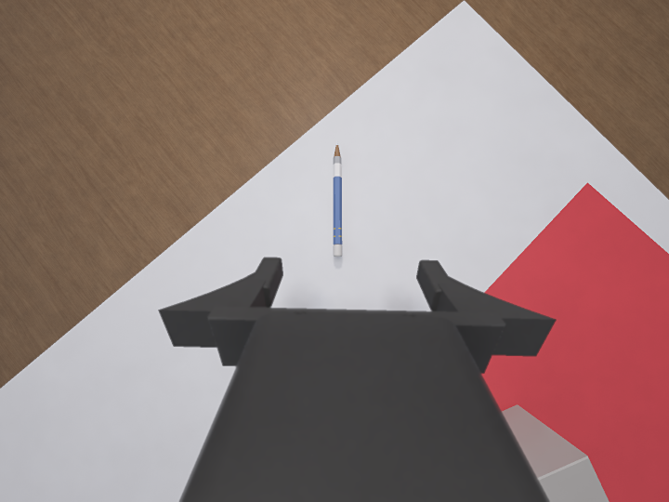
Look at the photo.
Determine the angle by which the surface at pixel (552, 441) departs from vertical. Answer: 0°.
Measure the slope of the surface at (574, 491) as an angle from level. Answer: 0°.
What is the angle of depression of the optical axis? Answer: 85°.
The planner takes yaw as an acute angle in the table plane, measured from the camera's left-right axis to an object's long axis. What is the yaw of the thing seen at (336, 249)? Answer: 90°.
